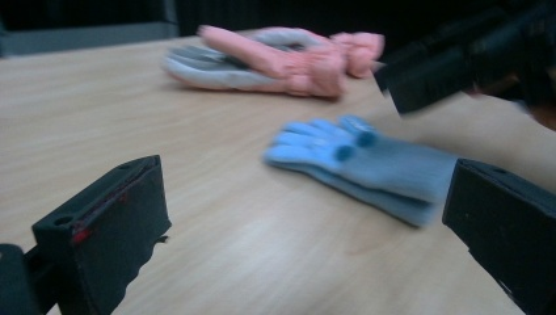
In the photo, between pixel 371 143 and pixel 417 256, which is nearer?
pixel 417 256

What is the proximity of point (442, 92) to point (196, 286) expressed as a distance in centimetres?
17.2

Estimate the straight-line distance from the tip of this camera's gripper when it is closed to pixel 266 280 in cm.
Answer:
6.1

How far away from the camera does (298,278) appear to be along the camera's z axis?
14.1 cm

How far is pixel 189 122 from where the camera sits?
0.856 feet

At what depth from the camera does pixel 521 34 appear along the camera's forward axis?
5.80 inches

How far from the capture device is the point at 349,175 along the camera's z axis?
189 millimetres

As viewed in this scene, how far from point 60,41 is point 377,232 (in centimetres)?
164.2

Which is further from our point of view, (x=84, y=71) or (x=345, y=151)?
(x=84, y=71)

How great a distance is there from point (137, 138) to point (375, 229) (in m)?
0.194

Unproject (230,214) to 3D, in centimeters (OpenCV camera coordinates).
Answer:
(-2.8, 3.5, 17.2)

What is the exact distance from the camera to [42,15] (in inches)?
48.32

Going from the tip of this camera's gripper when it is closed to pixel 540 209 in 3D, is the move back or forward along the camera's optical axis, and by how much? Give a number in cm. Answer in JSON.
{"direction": "back", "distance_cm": 5.1}

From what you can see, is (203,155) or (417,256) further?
(203,155)

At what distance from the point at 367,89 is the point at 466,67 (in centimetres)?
20.9

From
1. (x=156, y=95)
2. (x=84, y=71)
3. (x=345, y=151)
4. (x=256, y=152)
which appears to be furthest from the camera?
(x=84, y=71)

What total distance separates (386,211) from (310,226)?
5.4 centimetres

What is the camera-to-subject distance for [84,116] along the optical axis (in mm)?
257

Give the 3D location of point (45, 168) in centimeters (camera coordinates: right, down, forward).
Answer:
(-15.9, 0.8, 19.4)

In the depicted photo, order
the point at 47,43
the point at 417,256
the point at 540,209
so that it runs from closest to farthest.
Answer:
the point at 540,209 < the point at 417,256 < the point at 47,43

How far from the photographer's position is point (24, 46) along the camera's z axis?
122.2 centimetres

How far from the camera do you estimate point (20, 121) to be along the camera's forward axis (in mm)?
241

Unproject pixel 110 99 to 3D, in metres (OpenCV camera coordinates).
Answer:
(-0.170, -0.060, 0.290)

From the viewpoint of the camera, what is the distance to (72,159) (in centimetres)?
20.4

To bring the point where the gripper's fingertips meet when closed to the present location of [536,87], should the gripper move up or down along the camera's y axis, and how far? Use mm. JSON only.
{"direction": "up", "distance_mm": 47}

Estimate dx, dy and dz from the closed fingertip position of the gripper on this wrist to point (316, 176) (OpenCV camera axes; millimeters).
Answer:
(18, 7, 90)

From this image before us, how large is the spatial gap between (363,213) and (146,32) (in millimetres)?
1647
